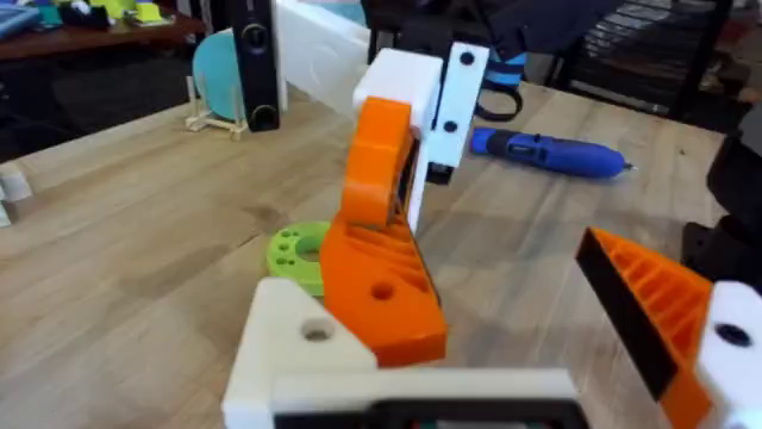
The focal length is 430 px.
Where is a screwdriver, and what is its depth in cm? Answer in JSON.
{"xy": [573, 156], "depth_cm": 58.0}
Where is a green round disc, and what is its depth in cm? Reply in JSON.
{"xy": [294, 243], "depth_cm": 40.5}
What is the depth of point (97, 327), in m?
0.335
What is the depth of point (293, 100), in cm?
72.9
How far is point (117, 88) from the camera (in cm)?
280.2
